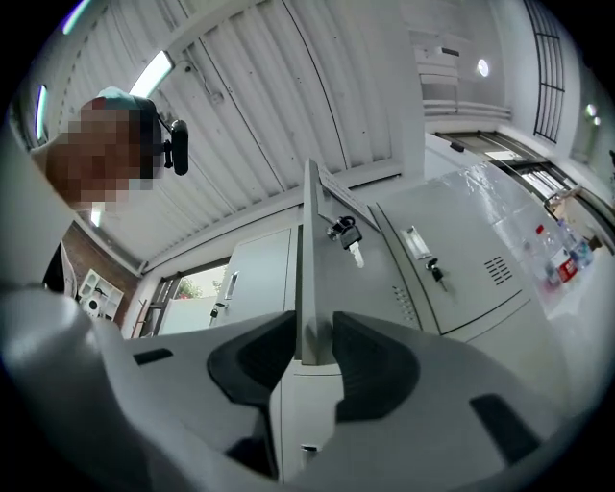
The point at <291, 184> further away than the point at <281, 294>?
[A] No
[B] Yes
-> B
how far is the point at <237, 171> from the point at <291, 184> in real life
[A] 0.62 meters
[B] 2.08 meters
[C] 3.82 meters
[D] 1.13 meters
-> A
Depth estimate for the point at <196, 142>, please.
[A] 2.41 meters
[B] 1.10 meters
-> B
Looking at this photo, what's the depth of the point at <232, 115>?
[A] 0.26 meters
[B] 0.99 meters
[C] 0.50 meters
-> B
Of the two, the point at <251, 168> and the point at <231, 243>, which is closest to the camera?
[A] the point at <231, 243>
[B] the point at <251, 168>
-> B
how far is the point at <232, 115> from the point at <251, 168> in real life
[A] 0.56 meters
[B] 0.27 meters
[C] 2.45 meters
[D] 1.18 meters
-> A
